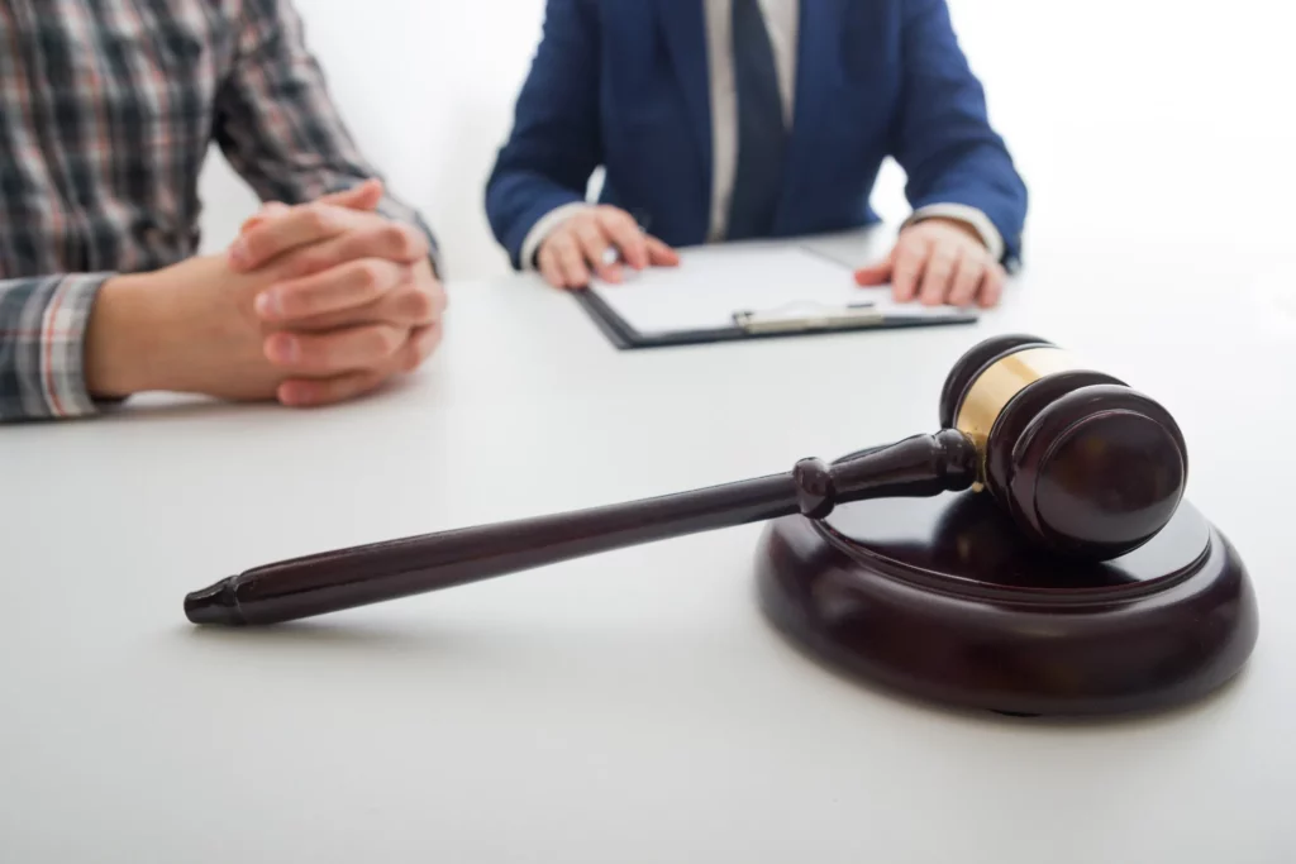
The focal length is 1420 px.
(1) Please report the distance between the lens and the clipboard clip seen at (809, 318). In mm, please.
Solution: The camera is 854 mm from the clipboard clip seen at (809, 318).
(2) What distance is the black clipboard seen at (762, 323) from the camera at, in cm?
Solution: About 85.1 cm from the camera.
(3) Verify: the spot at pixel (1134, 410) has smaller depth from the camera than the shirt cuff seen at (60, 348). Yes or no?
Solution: Yes.
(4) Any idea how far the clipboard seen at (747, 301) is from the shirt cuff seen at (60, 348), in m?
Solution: Around 0.408 m.
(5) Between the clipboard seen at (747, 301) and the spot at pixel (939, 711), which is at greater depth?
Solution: The clipboard seen at (747, 301) is the farther one.
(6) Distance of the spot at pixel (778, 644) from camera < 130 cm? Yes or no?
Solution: Yes.
